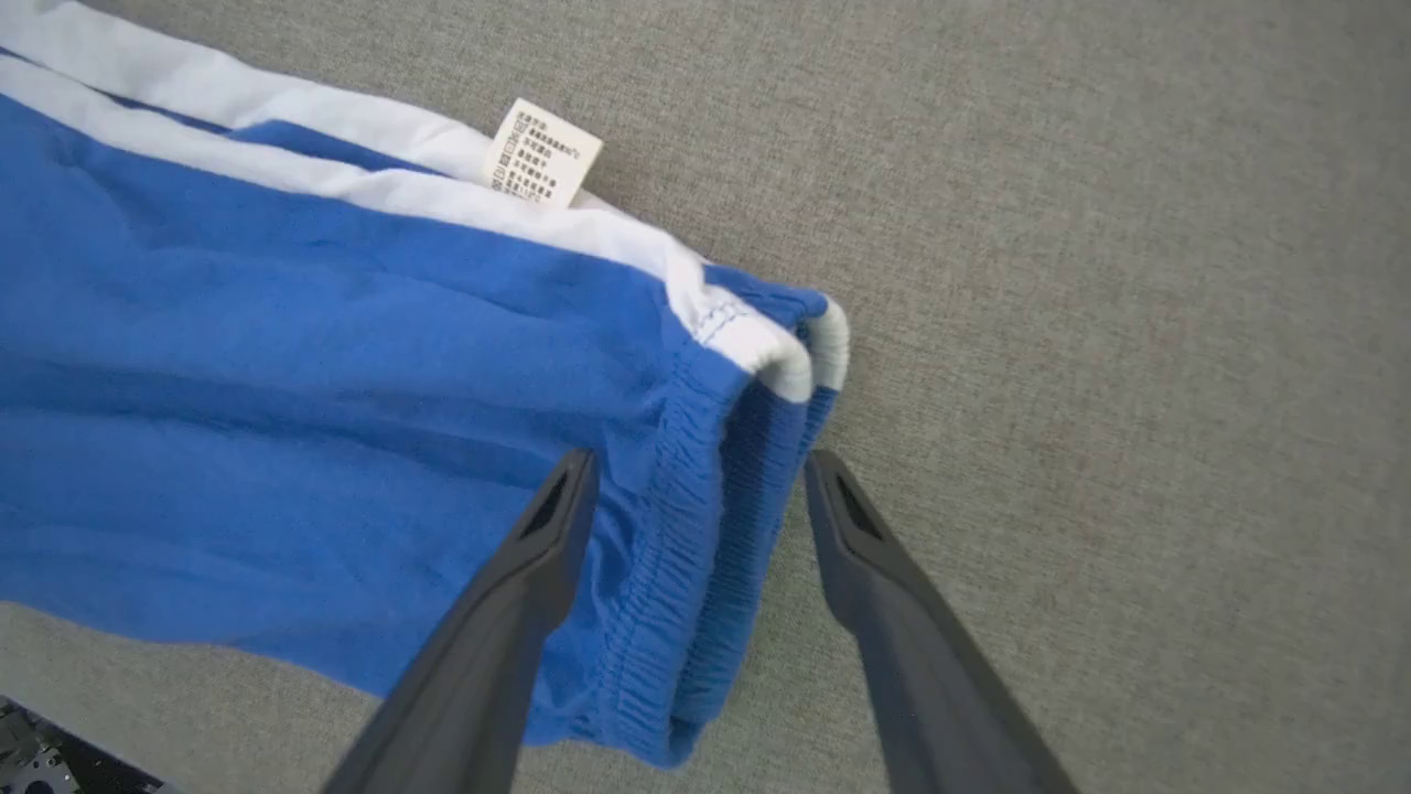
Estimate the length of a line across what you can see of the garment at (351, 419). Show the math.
Physical size ≈ 14.9 cm
Edges: (278, 657), (444, 118)
Size in pixels = √((444 − 278)² + (657 − 118)²) = 564 px
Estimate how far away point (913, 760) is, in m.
0.062
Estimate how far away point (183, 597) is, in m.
0.138
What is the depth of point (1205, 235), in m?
0.157
